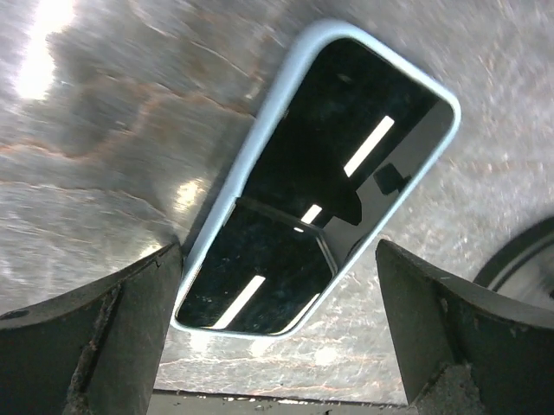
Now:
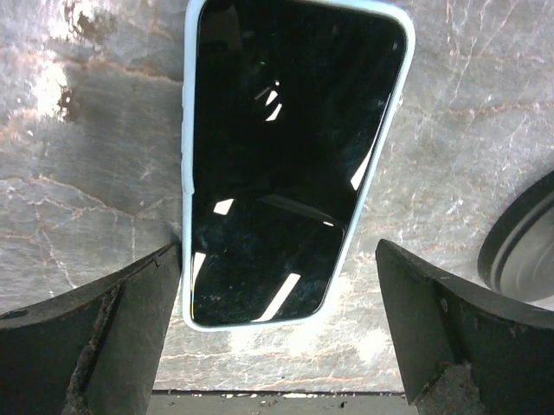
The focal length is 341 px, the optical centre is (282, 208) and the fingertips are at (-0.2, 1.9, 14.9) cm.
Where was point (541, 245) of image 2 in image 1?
[525, 285]
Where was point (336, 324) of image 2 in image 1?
[339, 339]
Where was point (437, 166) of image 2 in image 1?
[453, 208]
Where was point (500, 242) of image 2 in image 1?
[492, 277]
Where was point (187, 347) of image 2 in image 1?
[205, 351]
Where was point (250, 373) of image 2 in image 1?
[254, 379]
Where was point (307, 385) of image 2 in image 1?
[301, 392]
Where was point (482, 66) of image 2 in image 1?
[505, 131]
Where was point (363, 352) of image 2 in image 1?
[357, 365]
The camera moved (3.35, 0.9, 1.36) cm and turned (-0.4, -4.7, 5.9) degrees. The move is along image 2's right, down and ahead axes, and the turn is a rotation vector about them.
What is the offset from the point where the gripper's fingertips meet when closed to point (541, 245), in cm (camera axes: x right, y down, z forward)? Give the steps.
Same point in image 1: (525, 285)
Lens distortion: small
Corrected for the turn = (525, 285) rotated by (0.4, 4.7, -5.9) degrees = (577, 259)
Disparity in x = 577 - 541 = 36 px
Pixels from centre = 577 - 282 = 295 px
Depth = (focal length · move right - pixels from centre · move ahead) / disparity = (341 · 3.35 - 295 · 1.36) / 36 = (1142.35 - 401.2) / 36 = 741.15 / 36 = 20.6 cm
Right of the camera ≈ 16.0 cm
Down from the camera ≈ 2.3 cm
From the fingertips = (right, down, depth) - fingertips = (16.0, 2.3, 20.6) - (-0.2, 1.9, 14.9) = (16.2, 0.4, 5.7) cm
Would the fingertips close on that exact spot? no
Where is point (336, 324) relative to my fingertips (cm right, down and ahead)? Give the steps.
Same point in image 1: (339, 339)
Lens distortion: small
Corrected for the turn = (339, 339) rotated by (0.4, 4.7, -5.9) degrees = (381, 331)
Disparity in x = 381 - 336 = 45 px
Pixels from centre = 381 - 282 = 99 px
Depth = (focal length · move right - pixels from centre · move ahead) / disparity = (341 · 3.35 - 99 · 1.36) / 45 = (1142.35 - 134.64) / 45 = 1007.71 / 45 = 22.4 cm
Right of the camera = (x - centre x) · depth / focal length = (336 - 282) · 22.4 / 341 = 3.5 cm
Down from the camera = (y - centre y) · depth / focal length = (324 - 208) · 22.4 / 341 = 7.6 cm
From the fingertips = (right, down, depth) - fingertips = (3.5, 7.6, 22.4) - (-0.2, 1.9, 14.9) = (3.7, 5.7, 7.5) cm
Would the fingertips close on that exact spot? no
